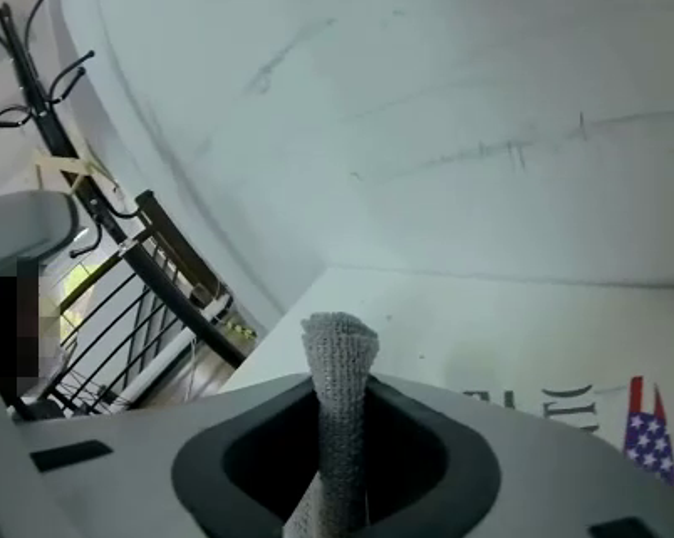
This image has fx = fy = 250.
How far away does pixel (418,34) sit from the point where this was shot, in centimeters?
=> 12.9 centimeters
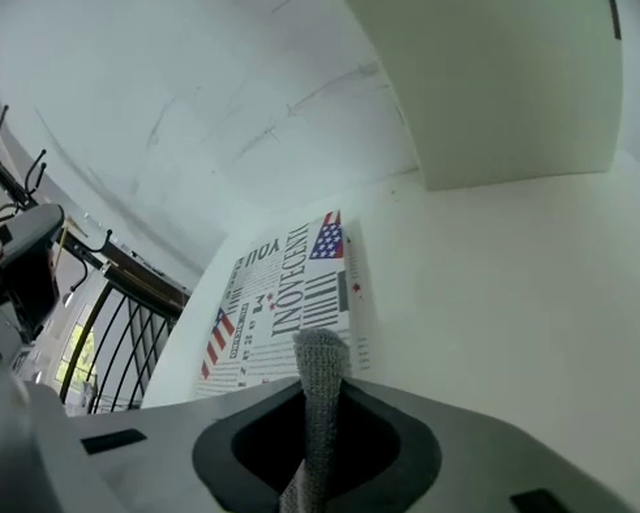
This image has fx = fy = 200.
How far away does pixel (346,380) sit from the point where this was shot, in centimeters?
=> 8.7 centimeters
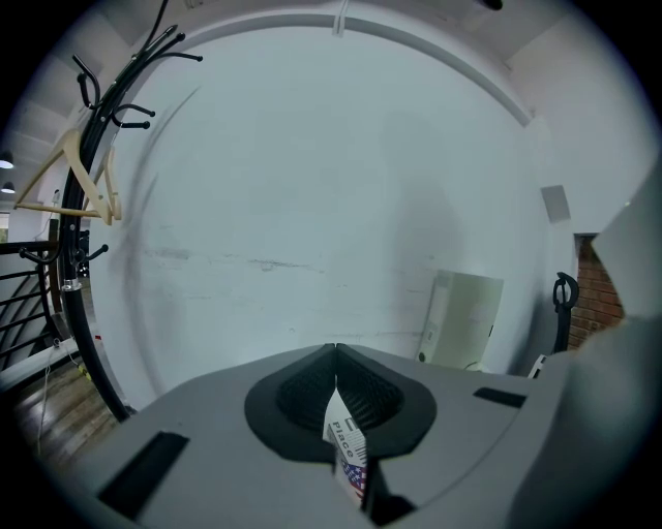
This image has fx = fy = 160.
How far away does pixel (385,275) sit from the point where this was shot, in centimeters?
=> 35.0 centimeters
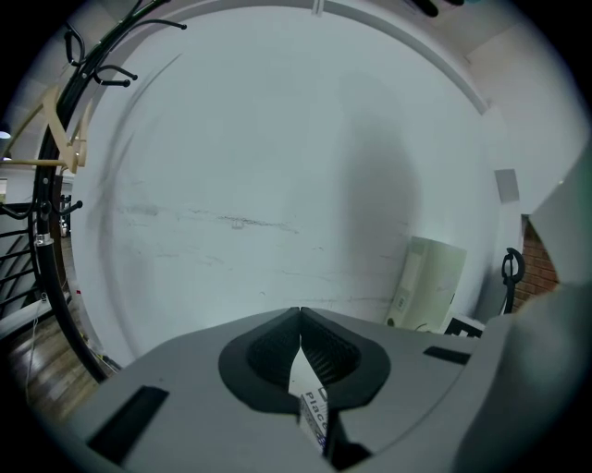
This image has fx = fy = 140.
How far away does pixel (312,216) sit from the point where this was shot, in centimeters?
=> 27.5 centimeters
